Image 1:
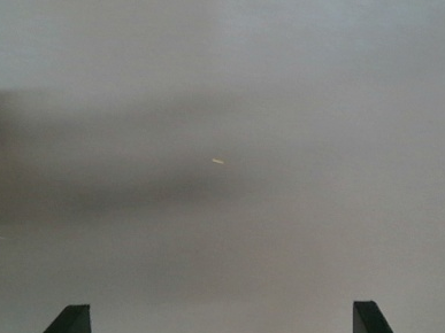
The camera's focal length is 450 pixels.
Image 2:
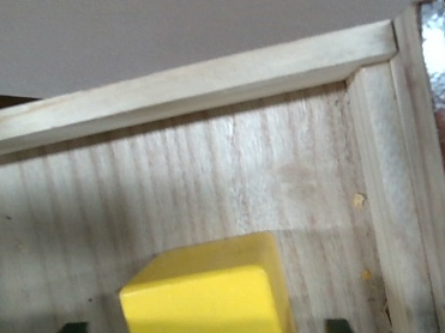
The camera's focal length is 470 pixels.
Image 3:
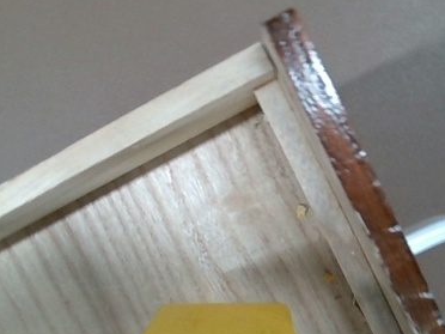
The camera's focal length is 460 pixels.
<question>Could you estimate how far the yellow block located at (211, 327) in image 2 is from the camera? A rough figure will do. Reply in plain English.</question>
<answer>The camera is separated from the yellow block located at (211, 327) in image 2 by 0.14 m.</answer>
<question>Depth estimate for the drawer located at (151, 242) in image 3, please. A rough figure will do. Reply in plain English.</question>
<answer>Seen from the camera, the drawer located at (151, 242) in image 3 lies at a depth of 0.21 m.</answer>
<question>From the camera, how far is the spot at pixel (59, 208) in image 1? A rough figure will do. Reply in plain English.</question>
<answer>The image puts the spot at pixel (59, 208) in image 1 at a depth of 0.60 m.</answer>
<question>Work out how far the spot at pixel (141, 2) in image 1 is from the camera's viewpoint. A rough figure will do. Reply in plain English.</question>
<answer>The spot at pixel (141, 2) in image 1 has a depth from the camera of 0.51 m.</answer>
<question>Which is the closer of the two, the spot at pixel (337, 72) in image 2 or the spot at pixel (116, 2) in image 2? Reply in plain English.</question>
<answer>Of the two, the spot at pixel (337, 72) in image 2 and the spot at pixel (116, 2) in image 2, the one nearest the camera is the spot at pixel (337, 72) in image 2.</answer>
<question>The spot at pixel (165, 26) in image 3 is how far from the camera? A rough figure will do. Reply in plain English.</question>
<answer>The spot at pixel (165, 26) in image 3 lies at roughly 0.32 m from the camera.</answer>
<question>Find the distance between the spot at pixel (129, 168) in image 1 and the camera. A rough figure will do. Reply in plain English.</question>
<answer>Seen from the camera, the spot at pixel (129, 168) in image 1 lies at a depth of 0.57 m.</answer>
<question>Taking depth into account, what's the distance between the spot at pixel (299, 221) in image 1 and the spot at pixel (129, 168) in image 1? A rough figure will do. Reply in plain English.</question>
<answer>Between the spot at pixel (299, 221) in image 1 and the spot at pixel (129, 168) in image 1, the distance is 0.23 m.</answer>
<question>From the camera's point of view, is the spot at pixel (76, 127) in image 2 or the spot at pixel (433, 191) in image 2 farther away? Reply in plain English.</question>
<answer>Checking the spot at pixel (433, 191) in image 2 against the spot at pixel (76, 127) in image 2, the farther from the camera turns out to be the spot at pixel (76, 127) in image 2.</answer>
